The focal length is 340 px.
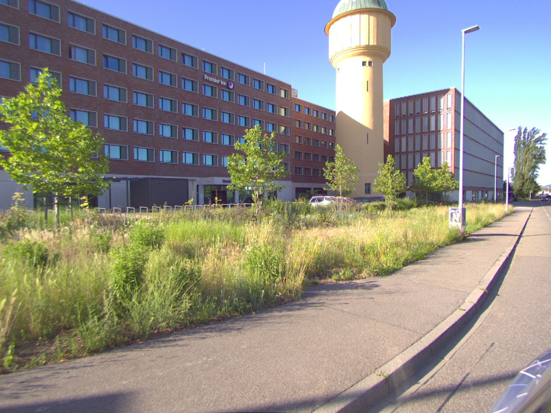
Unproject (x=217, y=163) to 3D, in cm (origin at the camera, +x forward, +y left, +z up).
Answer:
(4634, 806, 558)

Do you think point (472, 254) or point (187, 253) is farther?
point (472, 254)

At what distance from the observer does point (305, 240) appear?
765cm

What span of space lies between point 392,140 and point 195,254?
71.1 m

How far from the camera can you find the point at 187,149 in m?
42.5

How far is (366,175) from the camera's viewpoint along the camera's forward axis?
198 ft

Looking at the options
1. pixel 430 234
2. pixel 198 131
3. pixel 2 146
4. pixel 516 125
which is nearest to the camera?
pixel 2 146

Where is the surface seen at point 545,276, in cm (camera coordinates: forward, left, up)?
(742, -557, -139)

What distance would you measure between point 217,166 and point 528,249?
38.9 metres

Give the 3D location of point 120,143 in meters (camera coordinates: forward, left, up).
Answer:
(35.76, 16.69, 6.52)

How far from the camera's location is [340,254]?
872 centimetres

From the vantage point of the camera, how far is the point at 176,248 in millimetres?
6689

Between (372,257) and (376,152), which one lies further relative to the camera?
(376,152)

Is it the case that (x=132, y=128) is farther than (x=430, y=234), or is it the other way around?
(x=132, y=128)

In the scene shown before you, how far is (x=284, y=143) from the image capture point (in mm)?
57806

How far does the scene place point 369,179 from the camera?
60.5 metres

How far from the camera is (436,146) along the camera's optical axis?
66713mm

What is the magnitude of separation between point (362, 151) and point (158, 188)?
3972cm

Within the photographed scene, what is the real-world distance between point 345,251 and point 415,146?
66.8 m

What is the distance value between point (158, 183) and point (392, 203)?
22.5 metres

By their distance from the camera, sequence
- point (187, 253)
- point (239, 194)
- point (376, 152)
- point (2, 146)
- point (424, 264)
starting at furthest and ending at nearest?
point (376, 152), point (239, 194), point (2, 146), point (424, 264), point (187, 253)

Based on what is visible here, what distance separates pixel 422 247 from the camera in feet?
32.4

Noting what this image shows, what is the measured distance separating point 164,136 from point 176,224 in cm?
3424
